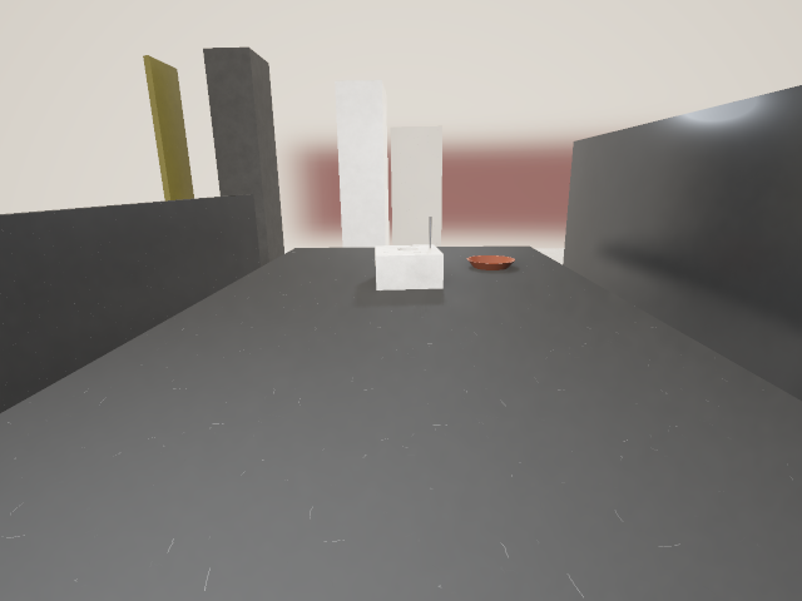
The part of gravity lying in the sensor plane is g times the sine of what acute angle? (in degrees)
75 deg
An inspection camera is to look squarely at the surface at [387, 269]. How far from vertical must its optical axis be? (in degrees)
90 deg
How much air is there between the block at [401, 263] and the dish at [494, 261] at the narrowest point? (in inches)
4.4 inches
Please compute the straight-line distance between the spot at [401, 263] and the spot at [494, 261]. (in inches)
14.3 inches
